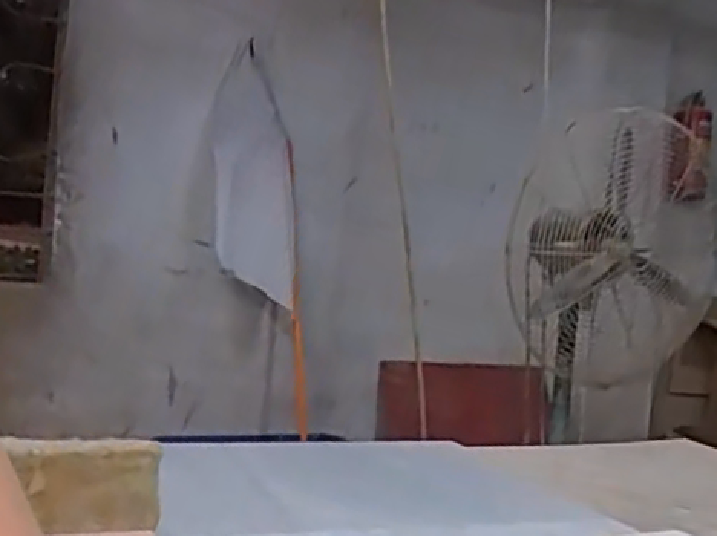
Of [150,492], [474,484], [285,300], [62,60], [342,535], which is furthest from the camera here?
[285,300]

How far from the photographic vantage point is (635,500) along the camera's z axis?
1.19 metres

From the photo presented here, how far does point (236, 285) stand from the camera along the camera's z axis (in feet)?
9.68

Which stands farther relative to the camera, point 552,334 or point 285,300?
point 285,300

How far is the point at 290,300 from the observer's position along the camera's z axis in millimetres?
2971

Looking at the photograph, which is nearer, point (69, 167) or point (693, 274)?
point (693, 274)

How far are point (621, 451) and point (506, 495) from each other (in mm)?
528

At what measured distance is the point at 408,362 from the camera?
9.756ft

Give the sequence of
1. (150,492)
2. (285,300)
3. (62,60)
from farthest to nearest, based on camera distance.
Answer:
(285,300)
(62,60)
(150,492)

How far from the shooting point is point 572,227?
1.77 m

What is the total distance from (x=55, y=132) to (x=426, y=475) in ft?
6.28

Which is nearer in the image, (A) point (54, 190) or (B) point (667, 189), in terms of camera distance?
(B) point (667, 189)

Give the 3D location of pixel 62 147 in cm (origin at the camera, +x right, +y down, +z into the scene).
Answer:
(-93.9, -38.1, 269.6)

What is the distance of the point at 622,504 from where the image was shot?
3.912 feet

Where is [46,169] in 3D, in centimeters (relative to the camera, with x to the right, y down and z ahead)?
(-98.2, -31.1, 268.1)

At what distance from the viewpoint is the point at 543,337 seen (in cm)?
173.2

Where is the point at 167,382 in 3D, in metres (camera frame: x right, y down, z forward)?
(-0.636, 0.381, 2.851)

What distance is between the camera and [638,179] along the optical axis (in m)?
1.82

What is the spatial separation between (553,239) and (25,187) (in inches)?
67.25

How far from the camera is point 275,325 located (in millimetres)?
2954

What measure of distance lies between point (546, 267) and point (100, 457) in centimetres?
116.1

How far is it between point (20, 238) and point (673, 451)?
2017 mm

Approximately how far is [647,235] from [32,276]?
189.5 centimetres
